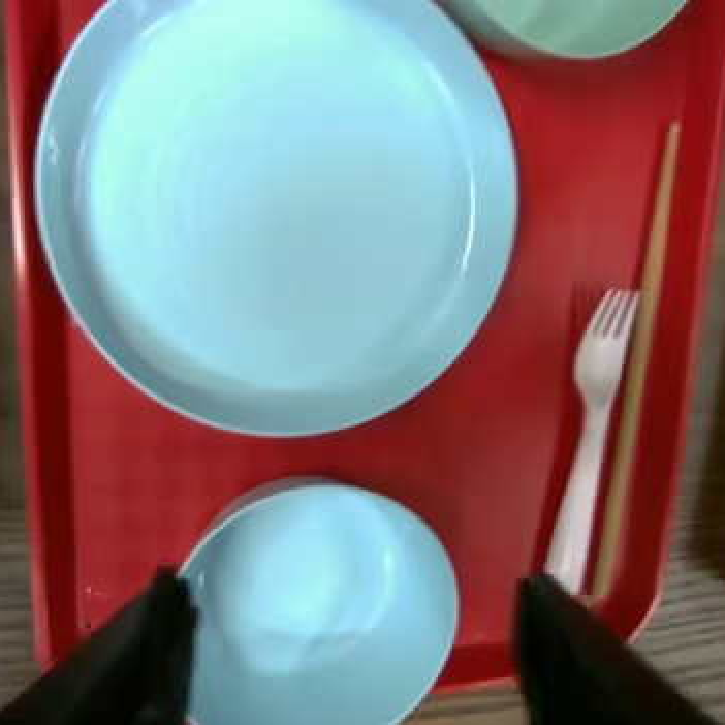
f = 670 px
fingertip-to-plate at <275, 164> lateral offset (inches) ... left: 1.3
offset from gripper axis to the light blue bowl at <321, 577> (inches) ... left: 0.6, down: 5.8
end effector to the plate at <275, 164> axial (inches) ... 8.2
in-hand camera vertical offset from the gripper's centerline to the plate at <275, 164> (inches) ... up: 1.1
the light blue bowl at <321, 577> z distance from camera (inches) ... 12.2
